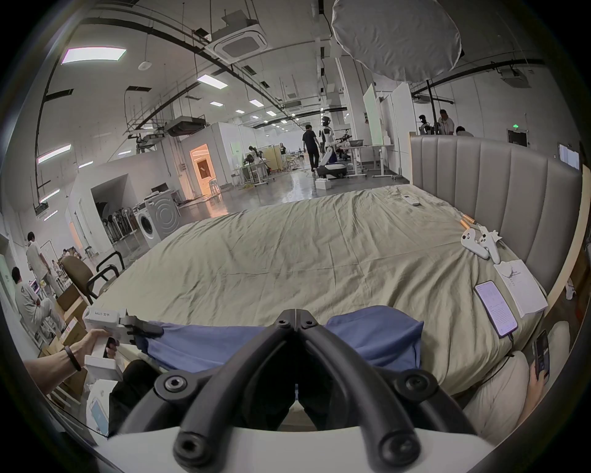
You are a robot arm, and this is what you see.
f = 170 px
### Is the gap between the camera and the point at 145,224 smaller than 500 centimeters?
Yes

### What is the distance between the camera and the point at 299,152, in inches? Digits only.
270.6

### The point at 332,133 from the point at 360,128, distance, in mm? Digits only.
1849

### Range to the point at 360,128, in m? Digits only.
4.544

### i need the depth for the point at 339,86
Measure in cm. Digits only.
515.2

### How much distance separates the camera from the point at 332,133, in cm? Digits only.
354.2

